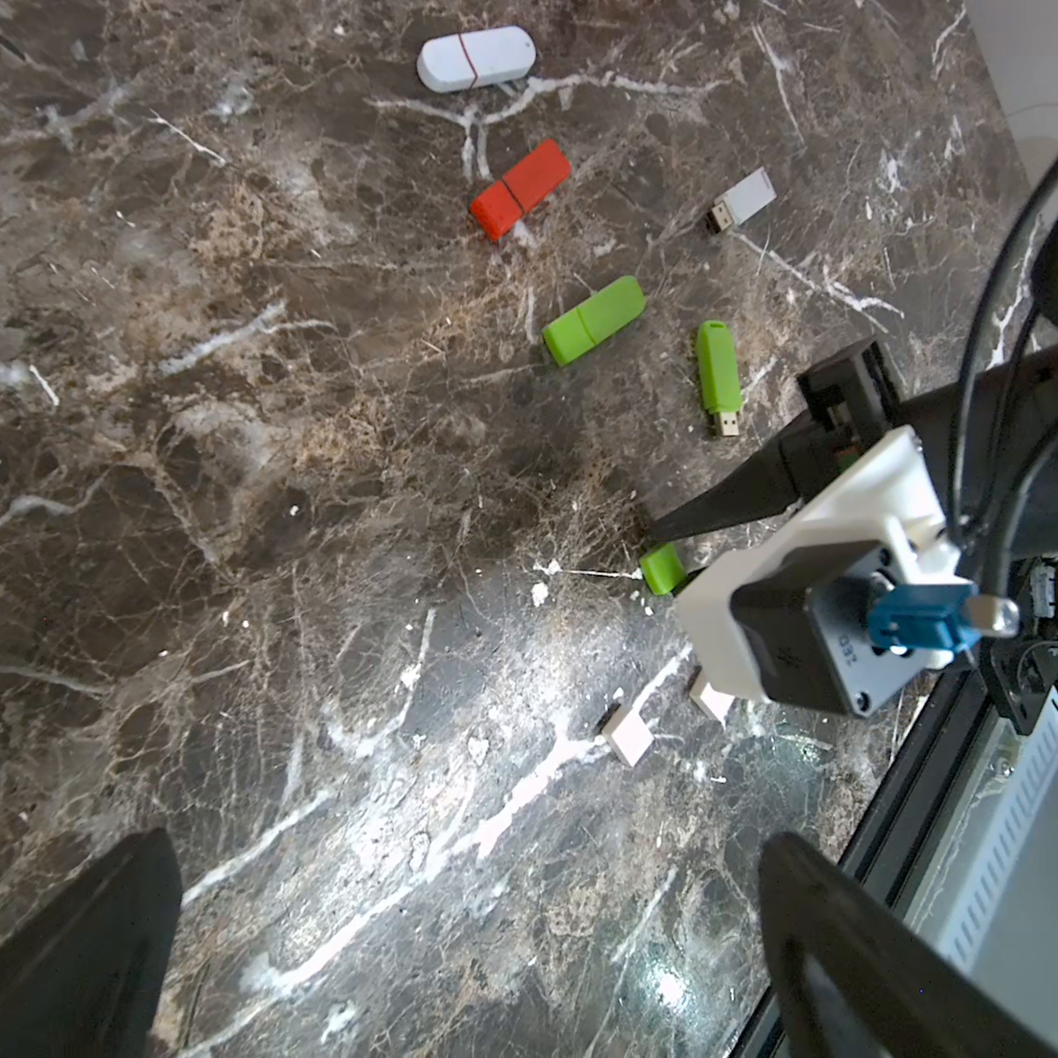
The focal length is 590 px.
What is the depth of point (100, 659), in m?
0.18
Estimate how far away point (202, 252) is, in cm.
20.1
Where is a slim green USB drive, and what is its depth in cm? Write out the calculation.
Position in the image: (719, 372)
Edge pixels: (712, 320), (726, 436)
Span in the image = sqrt((726 - 712)**2 + (436 - 320)**2) = 117 px
Real span ~ 5.6 cm
Depth = focal length * real span / span in the image = 590 * 5.6 / 117 = 28.2 cm
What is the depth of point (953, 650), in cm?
12.6
